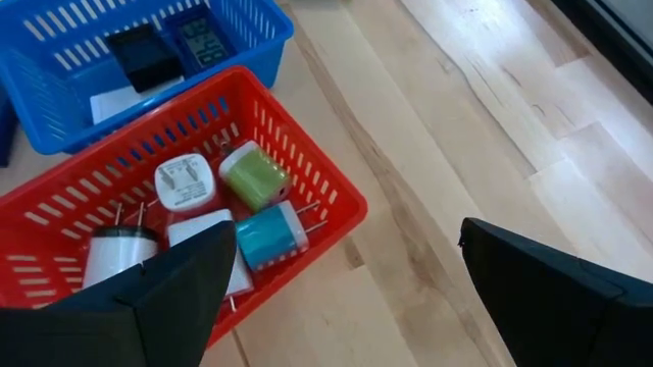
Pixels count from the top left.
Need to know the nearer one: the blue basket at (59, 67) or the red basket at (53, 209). The red basket is nearer.
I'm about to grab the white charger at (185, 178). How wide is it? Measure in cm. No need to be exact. Probably around 3 centimetres.
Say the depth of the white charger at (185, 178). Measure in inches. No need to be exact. That's 7 inches.
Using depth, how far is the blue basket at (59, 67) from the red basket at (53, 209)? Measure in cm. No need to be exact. Straight line: 12 centimetres.
